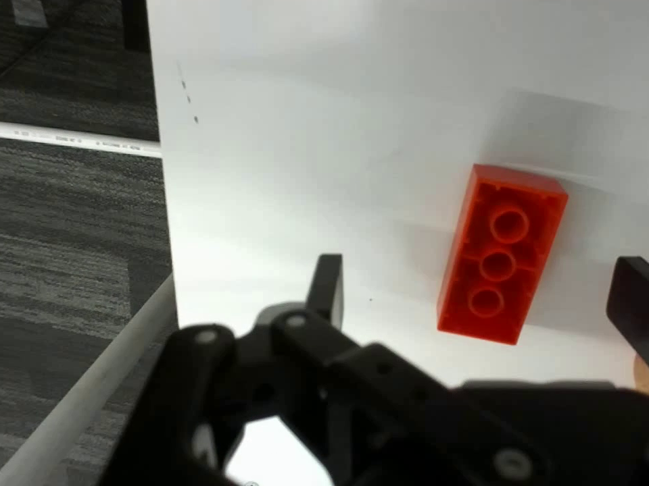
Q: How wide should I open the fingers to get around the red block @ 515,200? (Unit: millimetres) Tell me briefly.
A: The red block @ 515,200 is approximately 34 millimetres in width.
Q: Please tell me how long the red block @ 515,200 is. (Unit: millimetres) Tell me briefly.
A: Physically, the red block @ 515,200 is about 66 millimetres in length.
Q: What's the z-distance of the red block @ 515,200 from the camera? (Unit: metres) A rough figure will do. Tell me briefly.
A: The depth of the red block @ 515,200 is 0.18 metres.
